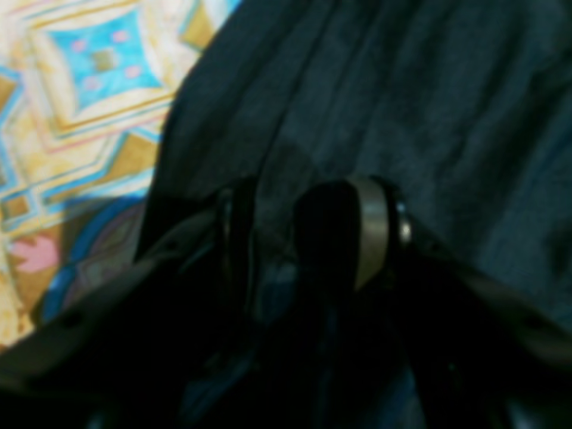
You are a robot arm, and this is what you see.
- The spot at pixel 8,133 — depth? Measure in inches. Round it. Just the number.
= 4
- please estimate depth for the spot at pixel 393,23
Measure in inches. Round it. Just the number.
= 5
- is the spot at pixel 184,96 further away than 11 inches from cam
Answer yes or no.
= no
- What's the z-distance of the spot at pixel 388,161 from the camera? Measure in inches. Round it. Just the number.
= 5
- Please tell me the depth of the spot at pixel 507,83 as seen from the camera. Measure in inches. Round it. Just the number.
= 5
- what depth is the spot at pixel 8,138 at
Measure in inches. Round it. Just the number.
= 4
